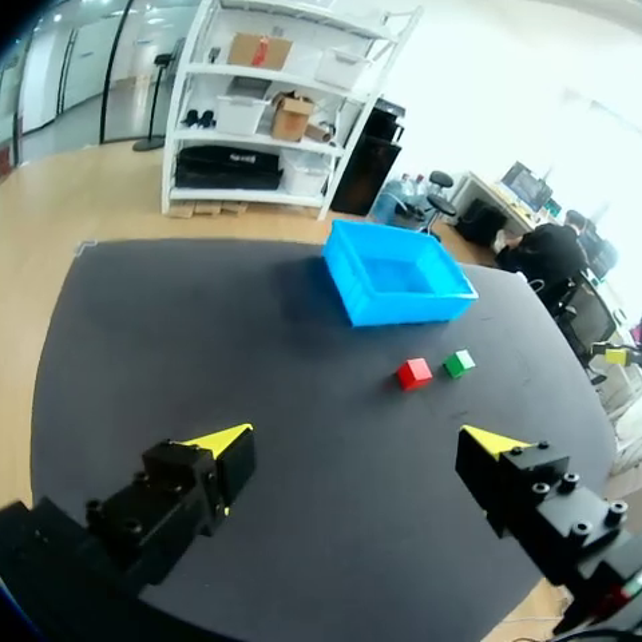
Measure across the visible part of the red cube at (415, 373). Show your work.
True size ≈ 4.2 cm
Opposite edges: (399, 379), (429, 368)
Size in the image = √((429 − 399)² + (379 − 368)²) = 32 px
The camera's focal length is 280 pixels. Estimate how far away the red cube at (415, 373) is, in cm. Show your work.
Depth = focal length × true size / size in the image = 280 × 4.2 / 32 = 36.8 cm
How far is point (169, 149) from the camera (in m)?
1.089
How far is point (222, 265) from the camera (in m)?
0.370
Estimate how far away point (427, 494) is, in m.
0.275
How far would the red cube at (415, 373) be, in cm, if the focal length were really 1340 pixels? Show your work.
Depth = focal length × true size / size in the image = 1340 × 4.2 / 32 = 175.9 cm
